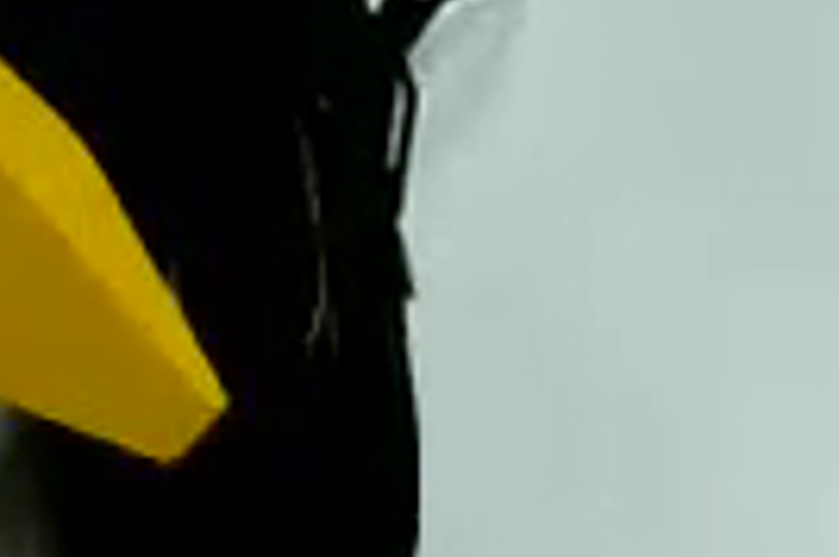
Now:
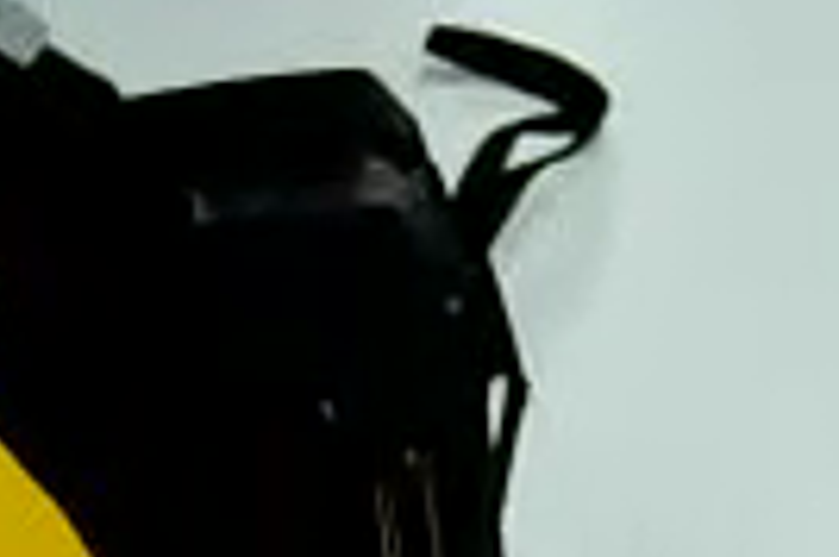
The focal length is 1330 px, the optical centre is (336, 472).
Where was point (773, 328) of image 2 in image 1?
[656, 123]
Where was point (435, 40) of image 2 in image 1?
out of view
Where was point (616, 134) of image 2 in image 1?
out of view
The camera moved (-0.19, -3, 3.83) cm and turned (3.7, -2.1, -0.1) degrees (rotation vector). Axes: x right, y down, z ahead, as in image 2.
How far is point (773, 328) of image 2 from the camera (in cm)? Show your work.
In image 1: (656, 123)
Lens distortion: too large to triangulate
Depth: about 23.1 cm
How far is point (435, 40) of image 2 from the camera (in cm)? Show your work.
In image 1: out of view, so can't triangulate
Depth: about 33.5 cm
